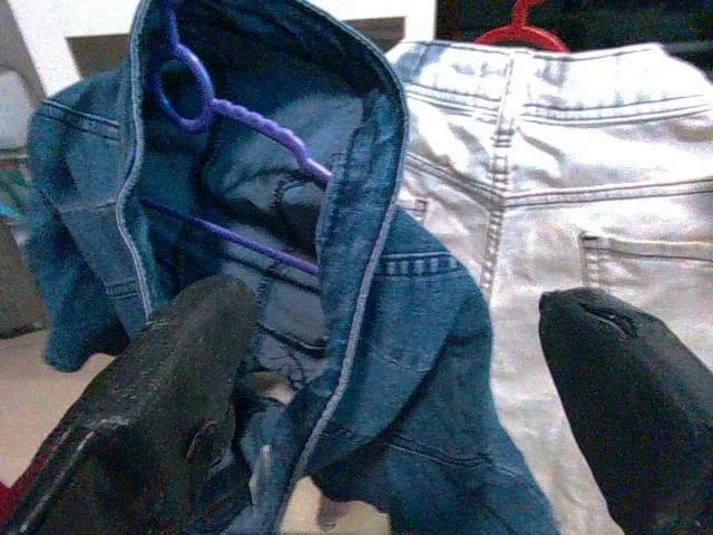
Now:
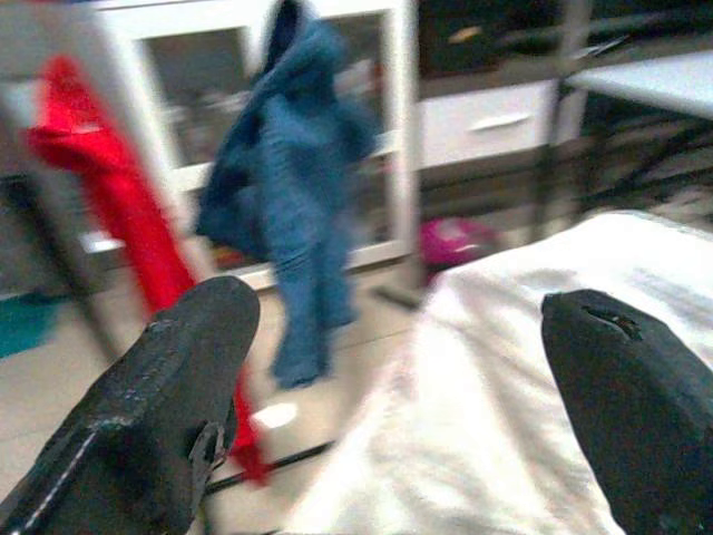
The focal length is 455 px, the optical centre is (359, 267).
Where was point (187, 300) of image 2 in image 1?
on the gripper
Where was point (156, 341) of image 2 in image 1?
on the gripper
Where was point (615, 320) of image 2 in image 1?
on the gripper
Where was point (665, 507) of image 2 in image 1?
on the gripper
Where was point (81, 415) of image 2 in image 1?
on the gripper
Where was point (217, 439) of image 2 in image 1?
on the gripper
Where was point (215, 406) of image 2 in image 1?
on the gripper
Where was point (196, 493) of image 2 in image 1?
on the gripper
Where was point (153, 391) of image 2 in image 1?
on the gripper
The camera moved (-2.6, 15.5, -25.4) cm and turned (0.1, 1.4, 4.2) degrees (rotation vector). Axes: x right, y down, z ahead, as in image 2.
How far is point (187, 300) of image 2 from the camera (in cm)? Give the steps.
Match in image 1: it moves with the camera, so can't triangulate
Estimated depth ≈ 8.3 cm
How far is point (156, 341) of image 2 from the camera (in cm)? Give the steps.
Match in image 1: it moves with the camera, so can't triangulate
Estimated depth ≈ 6.9 cm
